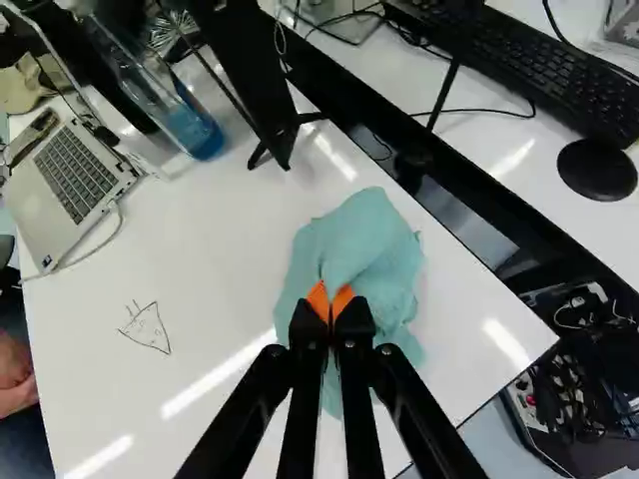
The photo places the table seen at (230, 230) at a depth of 35.6cm.
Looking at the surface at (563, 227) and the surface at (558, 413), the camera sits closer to the surface at (563, 227).
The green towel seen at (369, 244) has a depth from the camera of 19.0cm.
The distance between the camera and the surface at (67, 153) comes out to 46.2cm.
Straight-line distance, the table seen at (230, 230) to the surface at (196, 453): 31.0cm.
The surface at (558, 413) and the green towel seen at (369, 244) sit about 93.8cm from each other.
